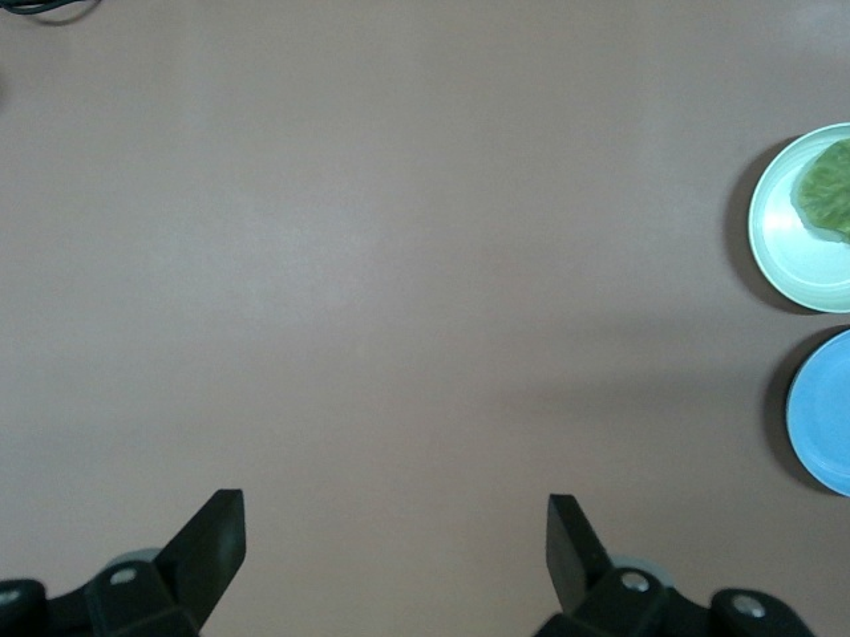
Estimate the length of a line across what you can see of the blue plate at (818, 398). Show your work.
Actual size ≈ 14.5 cm
Edges: (818, 348), (818, 479)
Size in the image = 479 − 348 = 131 px
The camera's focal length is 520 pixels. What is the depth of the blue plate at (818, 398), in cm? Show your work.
Distance from the camera = focal length × actual size ÷ size in the image = 520 × 14.5 ÷ 131 = 57.6 cm
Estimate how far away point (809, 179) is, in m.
0.56
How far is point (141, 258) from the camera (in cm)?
60.6
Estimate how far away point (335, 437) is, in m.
0.61
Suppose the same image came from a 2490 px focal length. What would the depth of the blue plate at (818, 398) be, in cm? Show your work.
Distance from the camera = focal length × actual size ÷ size in the image = 2490 × 14.5 ÷ 131 = 275.6 cm
